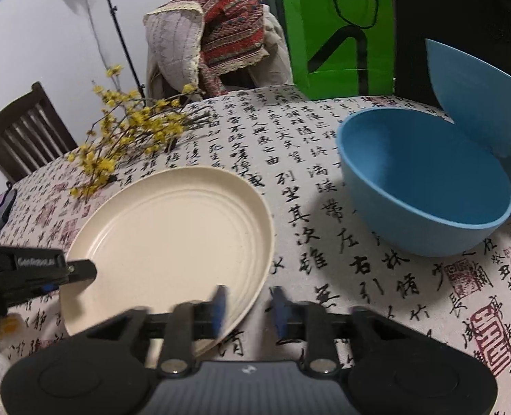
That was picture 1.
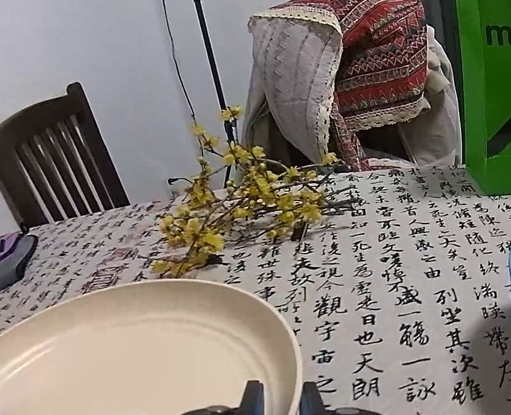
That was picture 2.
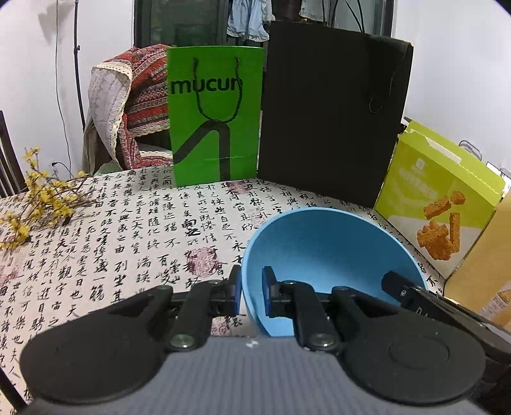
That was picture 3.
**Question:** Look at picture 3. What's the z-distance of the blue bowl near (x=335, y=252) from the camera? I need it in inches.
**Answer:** 8.9 in

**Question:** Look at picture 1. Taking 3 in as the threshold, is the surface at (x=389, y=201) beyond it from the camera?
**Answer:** yep

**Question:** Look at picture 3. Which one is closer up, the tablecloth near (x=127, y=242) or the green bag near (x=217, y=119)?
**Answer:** the tablecloth

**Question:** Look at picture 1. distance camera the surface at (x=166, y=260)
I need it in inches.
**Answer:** 7.6 in

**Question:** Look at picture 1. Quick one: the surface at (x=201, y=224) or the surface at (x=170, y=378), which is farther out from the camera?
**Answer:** the surface at (x=201, y=224)

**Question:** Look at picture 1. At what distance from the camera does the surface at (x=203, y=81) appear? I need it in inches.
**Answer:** 27.9 in

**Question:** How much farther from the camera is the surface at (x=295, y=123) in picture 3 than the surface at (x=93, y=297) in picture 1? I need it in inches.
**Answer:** 10.0 in

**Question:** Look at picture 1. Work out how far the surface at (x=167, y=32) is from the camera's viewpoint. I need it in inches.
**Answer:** 27.6 in

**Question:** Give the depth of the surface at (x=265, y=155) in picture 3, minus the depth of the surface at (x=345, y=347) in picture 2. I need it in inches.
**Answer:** 7.2 in

